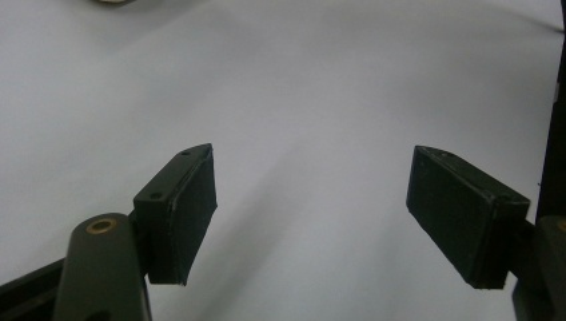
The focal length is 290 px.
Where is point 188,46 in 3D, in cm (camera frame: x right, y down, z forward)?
(-6.5, -7.9, 19.9)

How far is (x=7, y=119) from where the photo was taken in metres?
0.151

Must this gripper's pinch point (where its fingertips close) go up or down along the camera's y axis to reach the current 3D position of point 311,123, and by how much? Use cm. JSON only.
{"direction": "up", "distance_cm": 2.6}

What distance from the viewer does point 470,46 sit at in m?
0.263

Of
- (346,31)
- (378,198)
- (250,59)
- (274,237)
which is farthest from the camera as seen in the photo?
(346,31)

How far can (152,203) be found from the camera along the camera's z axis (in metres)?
0.067

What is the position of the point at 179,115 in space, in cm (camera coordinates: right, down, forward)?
(-6.2, -2.7, 17.2)

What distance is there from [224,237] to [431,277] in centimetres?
11.3

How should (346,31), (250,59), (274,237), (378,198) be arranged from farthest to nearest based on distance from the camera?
(346,31) > (250,59) > (378,198) > (274,237)

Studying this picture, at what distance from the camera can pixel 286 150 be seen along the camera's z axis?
6.91 inches

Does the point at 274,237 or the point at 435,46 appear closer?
the point at 274,237

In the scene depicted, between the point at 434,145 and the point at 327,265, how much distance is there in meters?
0.117

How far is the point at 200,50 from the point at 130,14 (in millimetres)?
58

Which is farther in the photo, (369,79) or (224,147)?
(369,79)

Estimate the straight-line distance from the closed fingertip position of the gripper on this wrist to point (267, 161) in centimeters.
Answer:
6.1

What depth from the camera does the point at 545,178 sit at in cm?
20.4

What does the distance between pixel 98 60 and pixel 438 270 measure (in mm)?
236

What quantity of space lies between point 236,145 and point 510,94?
0.768 feet

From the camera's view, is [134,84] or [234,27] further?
[234,27]

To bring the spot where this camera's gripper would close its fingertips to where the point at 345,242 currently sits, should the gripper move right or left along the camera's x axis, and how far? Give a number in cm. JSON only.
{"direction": "right", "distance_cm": 2.3}

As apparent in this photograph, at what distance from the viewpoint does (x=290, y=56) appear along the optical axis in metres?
0.213

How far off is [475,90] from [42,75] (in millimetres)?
306

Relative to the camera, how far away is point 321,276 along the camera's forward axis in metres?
0.145

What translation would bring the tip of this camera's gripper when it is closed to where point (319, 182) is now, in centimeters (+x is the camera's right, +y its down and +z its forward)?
(1.1, 1.1, 5.8)

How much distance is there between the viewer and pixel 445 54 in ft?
0.821

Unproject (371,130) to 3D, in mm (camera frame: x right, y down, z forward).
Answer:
(60, -20, 195)

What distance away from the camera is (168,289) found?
5.10 inches
